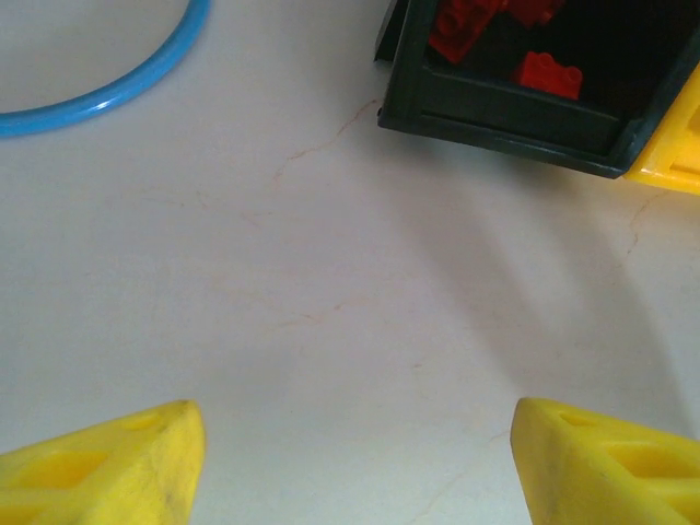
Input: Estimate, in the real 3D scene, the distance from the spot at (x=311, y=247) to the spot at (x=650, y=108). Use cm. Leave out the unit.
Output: 15.7
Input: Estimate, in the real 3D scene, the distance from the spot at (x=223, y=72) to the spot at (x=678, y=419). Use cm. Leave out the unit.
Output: 27.4
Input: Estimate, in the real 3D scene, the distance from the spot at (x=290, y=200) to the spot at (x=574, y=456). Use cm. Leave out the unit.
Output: 15.0
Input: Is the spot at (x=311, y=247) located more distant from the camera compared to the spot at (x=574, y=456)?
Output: Yes
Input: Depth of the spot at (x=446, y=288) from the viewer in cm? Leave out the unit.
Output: 19.8
